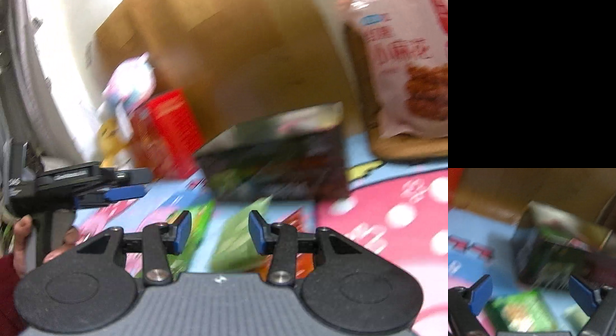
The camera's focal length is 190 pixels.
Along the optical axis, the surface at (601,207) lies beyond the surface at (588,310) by 363 millimeters.
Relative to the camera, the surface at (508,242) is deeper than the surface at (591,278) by 60 millimeters.
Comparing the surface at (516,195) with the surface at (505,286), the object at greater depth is the surface at (516,195).
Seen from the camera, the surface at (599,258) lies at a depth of 265 millimeters.
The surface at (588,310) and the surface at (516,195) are 347 millimeters apart.
